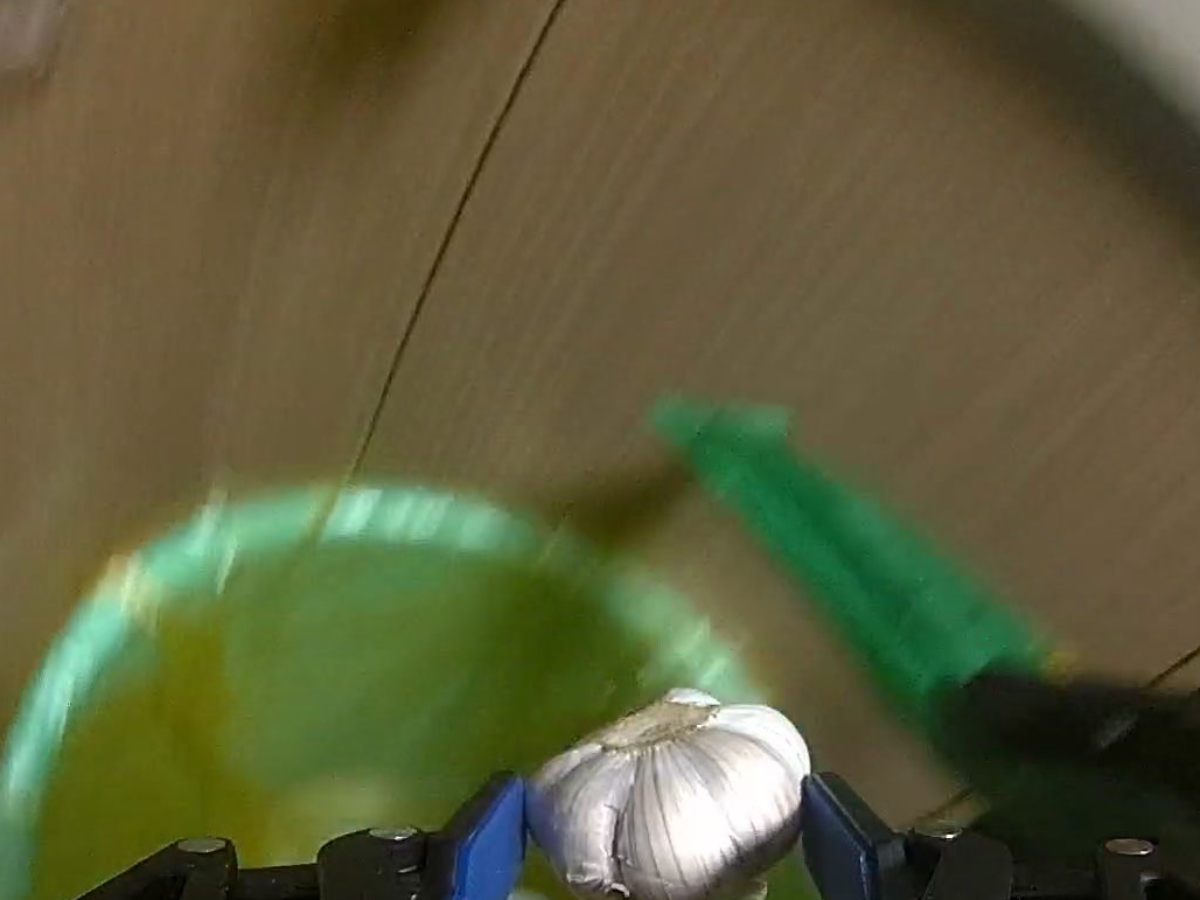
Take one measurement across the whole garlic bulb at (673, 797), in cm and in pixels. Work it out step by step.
Real span ≈ 4.4 cm
Edge pixels: (525, 797), (802, 797)
Span in the image = 802 − 525 = 277 px
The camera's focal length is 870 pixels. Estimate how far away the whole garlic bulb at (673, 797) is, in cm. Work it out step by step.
Depth = focal length × real span ÷ span in the image = 870 × 4.4 ÷ 277 = 13.8 cm
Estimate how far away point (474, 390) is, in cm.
32.6
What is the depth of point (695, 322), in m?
0.28
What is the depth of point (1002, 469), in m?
0.29
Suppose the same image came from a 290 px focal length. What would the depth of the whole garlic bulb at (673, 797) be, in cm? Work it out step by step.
Depth = focal length × real span ÷ span in the image = 290 × 4.4 ÷ 277 = 4.6 cm
